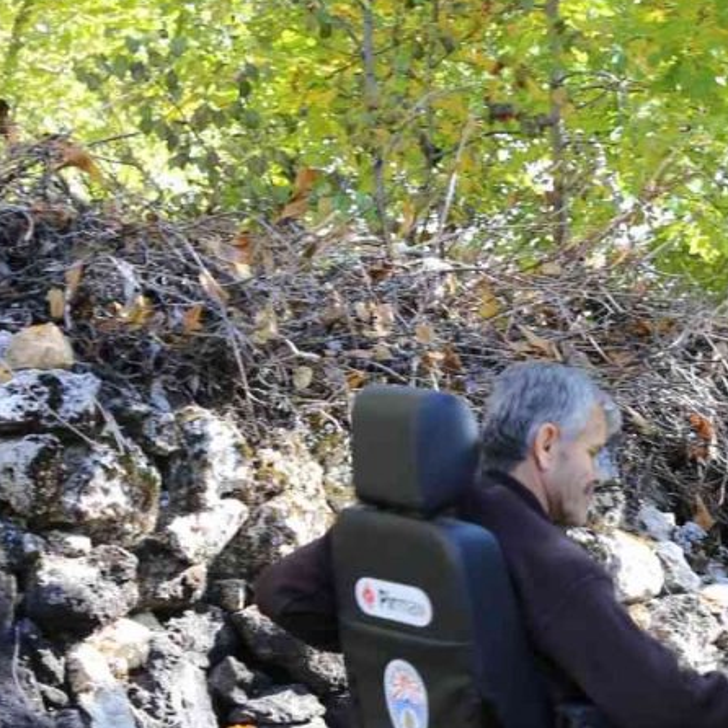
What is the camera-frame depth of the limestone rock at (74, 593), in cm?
605.5
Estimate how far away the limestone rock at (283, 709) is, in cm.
653.5
